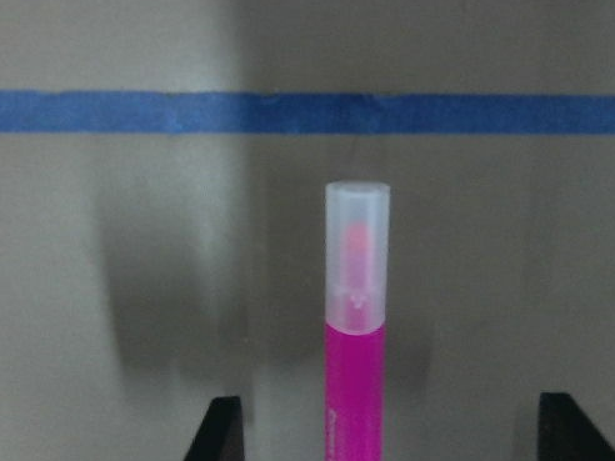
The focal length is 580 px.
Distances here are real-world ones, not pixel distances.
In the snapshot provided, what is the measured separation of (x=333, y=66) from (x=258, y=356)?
0.259 feet

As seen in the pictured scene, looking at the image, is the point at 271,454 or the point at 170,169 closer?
the point at 170,169

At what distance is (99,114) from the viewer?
14.1 centimetres

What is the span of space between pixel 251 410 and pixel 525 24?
0.124 m

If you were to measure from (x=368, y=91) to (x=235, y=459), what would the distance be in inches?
3.73

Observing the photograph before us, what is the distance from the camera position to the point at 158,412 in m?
0.163

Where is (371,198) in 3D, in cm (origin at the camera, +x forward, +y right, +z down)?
(14.4, 1.6, -0.8)

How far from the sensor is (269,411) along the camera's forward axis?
16.4 cm

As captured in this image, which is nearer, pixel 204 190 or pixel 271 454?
pixel 204 190

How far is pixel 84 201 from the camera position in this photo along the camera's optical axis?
0.480ft

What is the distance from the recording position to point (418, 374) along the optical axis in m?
0.163

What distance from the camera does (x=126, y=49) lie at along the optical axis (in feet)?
0.449

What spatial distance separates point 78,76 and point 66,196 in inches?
1.15

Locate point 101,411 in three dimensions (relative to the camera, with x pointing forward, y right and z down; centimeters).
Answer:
(16.2, -5.5, 4.9)

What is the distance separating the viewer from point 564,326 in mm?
160

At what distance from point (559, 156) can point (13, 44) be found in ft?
0.445

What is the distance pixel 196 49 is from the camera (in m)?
0.137

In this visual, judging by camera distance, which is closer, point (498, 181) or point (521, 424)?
point (498, 181)

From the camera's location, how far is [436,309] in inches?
6.20

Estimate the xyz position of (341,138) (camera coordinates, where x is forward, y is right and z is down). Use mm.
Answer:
(144, 9, -23)

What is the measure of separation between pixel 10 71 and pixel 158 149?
37 millimetres
